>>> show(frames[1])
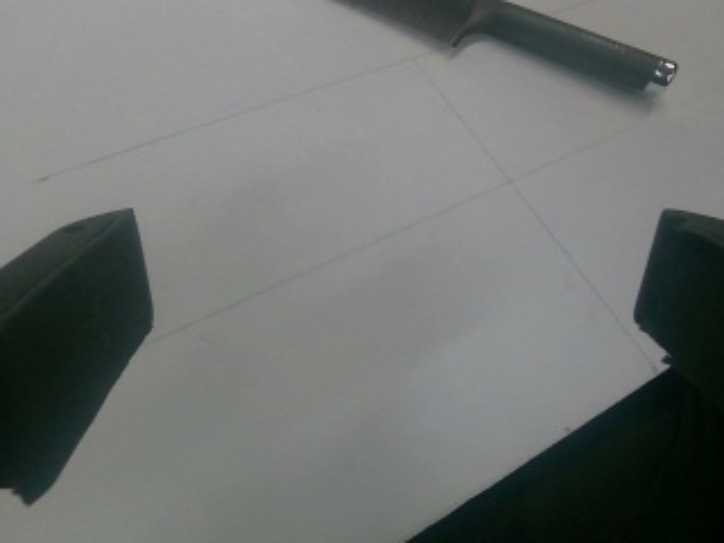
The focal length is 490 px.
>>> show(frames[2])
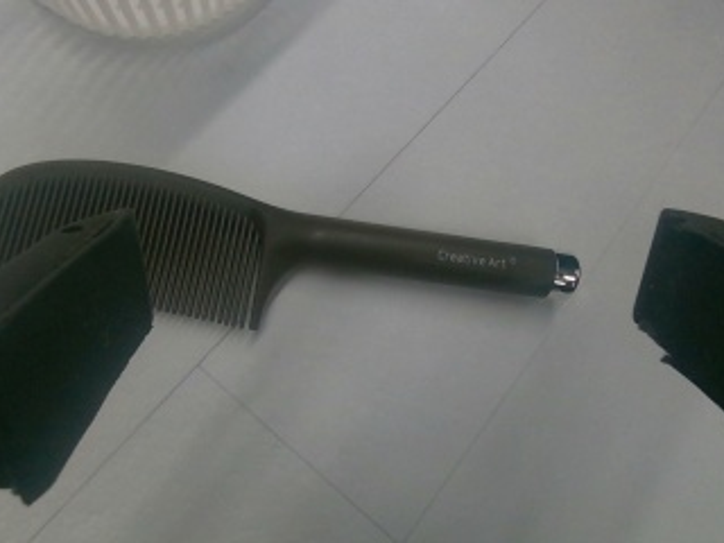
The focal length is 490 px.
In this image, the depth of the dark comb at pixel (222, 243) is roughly 17.6 cm.
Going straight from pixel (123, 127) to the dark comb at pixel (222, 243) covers 6.4 cm.
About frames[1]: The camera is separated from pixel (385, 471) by 17.8 cm.
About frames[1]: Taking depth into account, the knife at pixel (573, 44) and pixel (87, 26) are 26.3 cm apart.
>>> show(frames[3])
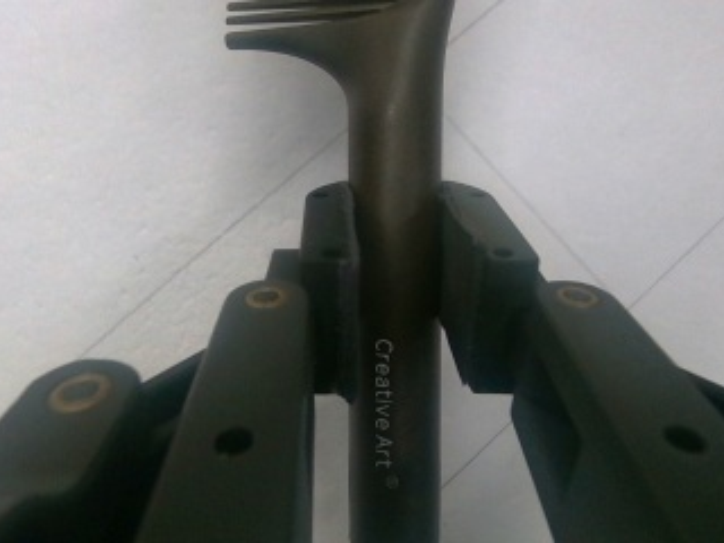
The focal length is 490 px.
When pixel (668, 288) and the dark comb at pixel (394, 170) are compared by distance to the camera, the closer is the dark comb at pixel (394, 170).
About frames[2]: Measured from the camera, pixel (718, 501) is 18.3 cm away.
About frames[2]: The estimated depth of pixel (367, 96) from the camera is 20.8 cm.
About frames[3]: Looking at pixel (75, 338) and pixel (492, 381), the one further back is pixel (75, 338).
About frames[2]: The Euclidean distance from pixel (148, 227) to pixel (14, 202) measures 4.8 cm.
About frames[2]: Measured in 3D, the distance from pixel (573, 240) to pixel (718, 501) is 11.2 cm.
